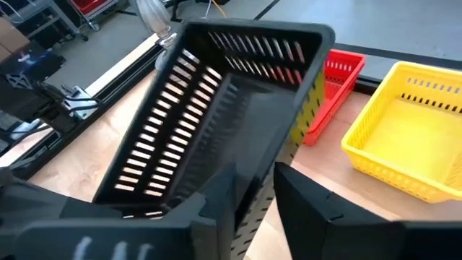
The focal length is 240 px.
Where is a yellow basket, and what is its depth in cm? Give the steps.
Location: (401, 141)
Opposite edges: (401, 61), (401, 189)
Apparent size = 189 - 61 = 128 px
True size ~ 16.1 cm
Depth = focal length * true size / apparent size = 240 * 16.1 / 128 = 30.2 cm
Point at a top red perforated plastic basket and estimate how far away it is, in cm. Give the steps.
Location: (343, 63)
Opposite edges: (306, 145), (349, 52)
Apparent size = sqrt((349 - 306)**2 + (145 - 52)**2) = 102 px
True size ~ 15.0 cm
Depth = focal length * true size / apparent size = 240 * 15.0 / 102 = 35.3 cm
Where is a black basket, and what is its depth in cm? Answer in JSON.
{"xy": [234, 96], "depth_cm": 18.2}
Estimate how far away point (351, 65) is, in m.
0.345
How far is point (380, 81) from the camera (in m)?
0.344
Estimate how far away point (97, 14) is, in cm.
360.3
